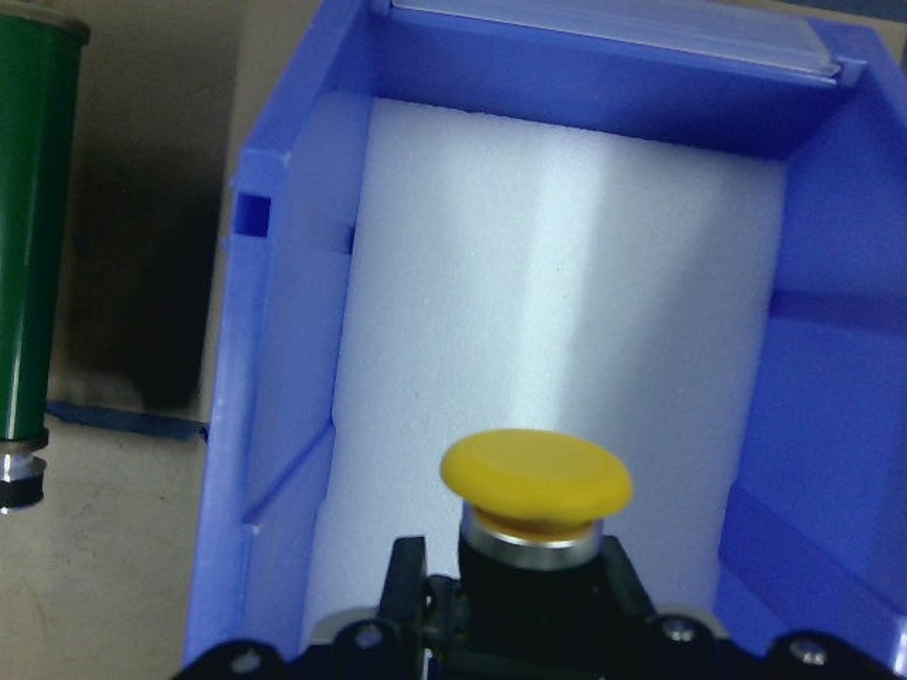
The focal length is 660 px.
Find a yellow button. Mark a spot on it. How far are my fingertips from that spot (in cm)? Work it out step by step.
Where the fingertips would meet: at (504, 577), depth ≈ 16.0 cm
Yellow button: at (536, 480), depth ≈ 13.7 cm
Forward = object depth − fingertip depth = 13.7 − 16.0 = -2.3 cm
Right of the fingertips ≈ 0.5 cm
Down from the fingertips ≈ -2.8 cm
Distance = √(forward² + right² + down²) = √((-2.3)² + 0.5² + (-2.8)²) = 3.7 cm
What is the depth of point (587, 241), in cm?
27.2
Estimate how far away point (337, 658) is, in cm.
10.8
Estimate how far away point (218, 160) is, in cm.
29.9
